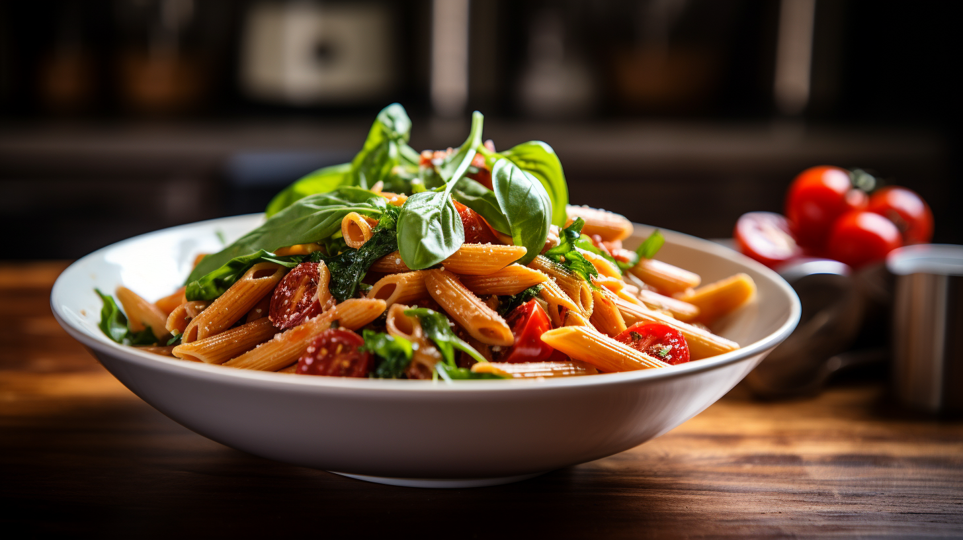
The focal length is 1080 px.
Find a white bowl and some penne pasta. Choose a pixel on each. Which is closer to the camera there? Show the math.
White bowl: pixel (403, 406), depth ~ 30.4 cm
Penne pasta: pixel (307, 333), depth ~ 36.2 cm
Compare the depths: 30.4 < 36.2
Closer: white bowl
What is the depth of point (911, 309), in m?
0.46
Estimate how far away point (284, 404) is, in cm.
30.9
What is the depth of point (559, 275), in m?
0.39
